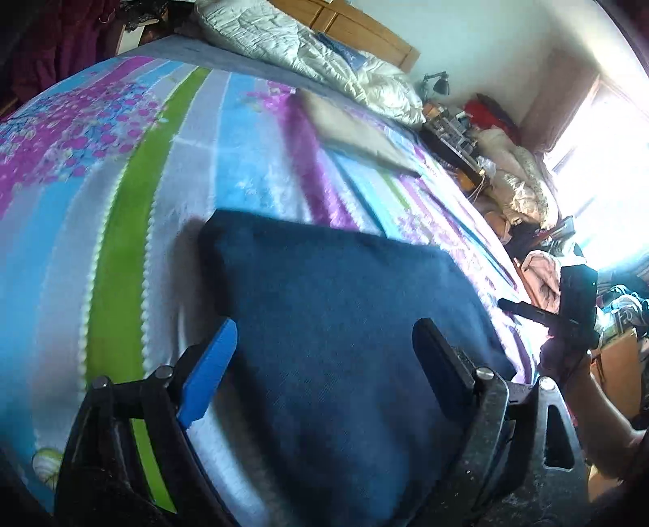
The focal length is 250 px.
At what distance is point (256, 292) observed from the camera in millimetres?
201

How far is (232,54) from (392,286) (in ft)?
3.566

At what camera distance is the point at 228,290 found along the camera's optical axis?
0.190 meters

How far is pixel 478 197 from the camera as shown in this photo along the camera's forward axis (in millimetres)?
1648

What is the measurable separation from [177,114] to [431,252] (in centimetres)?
50.4

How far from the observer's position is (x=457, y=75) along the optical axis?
1.439 meters

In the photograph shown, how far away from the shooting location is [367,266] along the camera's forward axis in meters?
0.292

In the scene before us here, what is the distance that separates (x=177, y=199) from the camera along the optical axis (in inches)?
9.26

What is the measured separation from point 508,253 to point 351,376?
171.3 centimetres

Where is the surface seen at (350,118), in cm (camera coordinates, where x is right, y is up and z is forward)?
(8.6, 42.9, 65.9)

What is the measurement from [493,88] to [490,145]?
2.375 ft

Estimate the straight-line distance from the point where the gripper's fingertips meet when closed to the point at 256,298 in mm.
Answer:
85

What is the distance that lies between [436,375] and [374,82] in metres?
1.543

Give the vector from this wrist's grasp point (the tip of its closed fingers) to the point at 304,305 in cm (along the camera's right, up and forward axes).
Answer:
(-1.5, -0.2, 8.7)

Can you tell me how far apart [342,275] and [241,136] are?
0.298 meters

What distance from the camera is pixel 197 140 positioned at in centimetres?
31.3

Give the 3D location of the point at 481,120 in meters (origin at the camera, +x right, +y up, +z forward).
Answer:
(1.368, 1.222, 1.585)

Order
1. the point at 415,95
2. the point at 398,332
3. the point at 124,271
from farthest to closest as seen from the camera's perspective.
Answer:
1. the point at 415,95
2. the point at 398,332
3. the point at 124,271

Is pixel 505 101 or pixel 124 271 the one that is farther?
pixel 505 101

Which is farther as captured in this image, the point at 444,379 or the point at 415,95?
the point at 415,95

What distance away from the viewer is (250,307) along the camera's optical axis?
190 mm

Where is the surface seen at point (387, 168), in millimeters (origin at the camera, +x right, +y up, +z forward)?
(176, 252, 621)

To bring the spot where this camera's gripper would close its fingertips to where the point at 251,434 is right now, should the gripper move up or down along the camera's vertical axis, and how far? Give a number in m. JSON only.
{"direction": "down", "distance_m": 0.083}

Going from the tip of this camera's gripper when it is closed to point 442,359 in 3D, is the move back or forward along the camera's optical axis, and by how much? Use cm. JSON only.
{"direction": "back", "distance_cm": 5.2}

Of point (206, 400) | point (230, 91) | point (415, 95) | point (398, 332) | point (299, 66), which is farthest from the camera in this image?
point (415, 95)

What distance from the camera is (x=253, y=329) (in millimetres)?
181

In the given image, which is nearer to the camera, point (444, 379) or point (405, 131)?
point (444, 379)
